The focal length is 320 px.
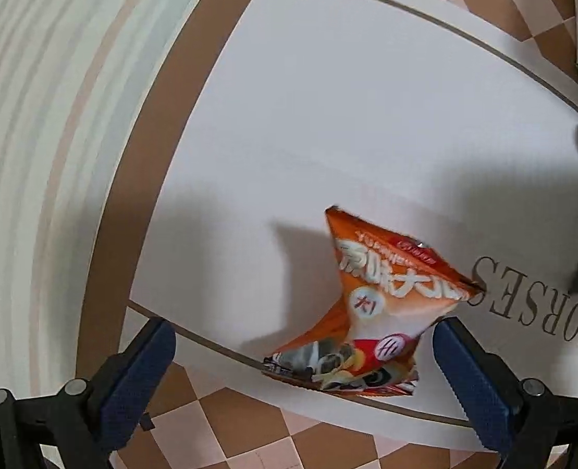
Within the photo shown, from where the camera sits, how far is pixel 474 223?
0.127 m

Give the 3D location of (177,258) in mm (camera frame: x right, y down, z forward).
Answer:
(-51, 11, 139)

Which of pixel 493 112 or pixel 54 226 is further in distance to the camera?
pixel 54 226

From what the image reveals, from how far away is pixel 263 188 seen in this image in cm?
13.4

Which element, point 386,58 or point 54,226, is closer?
point 386,58

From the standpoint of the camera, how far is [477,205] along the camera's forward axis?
12.6cm

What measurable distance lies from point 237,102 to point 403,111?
74 mm

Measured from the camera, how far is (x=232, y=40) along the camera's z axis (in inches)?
5.17

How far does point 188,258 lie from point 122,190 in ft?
0.171

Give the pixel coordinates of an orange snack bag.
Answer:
[373,309]

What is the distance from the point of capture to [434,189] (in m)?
0.128

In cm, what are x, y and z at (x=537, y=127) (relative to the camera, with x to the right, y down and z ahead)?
(12.8, -5.4, 12.1)

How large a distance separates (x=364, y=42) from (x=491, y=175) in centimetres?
8.7

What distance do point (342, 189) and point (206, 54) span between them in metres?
0.095

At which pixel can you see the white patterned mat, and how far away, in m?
[352,106], 0.129 m

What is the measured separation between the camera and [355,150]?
0.130 meters

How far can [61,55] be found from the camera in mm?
145

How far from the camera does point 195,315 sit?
141mm
